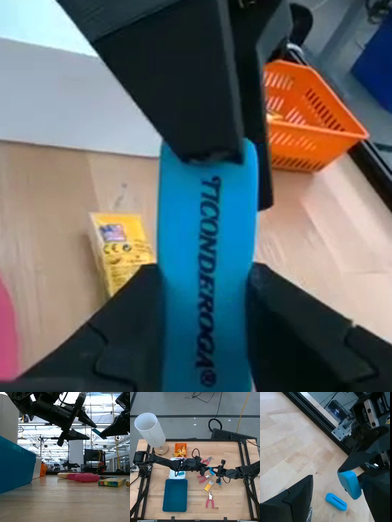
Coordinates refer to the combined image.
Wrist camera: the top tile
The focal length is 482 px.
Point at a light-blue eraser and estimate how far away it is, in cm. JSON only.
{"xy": [206, 253], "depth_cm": 10.4}
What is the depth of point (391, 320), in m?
0.354
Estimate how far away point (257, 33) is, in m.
0.161
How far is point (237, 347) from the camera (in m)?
0.103
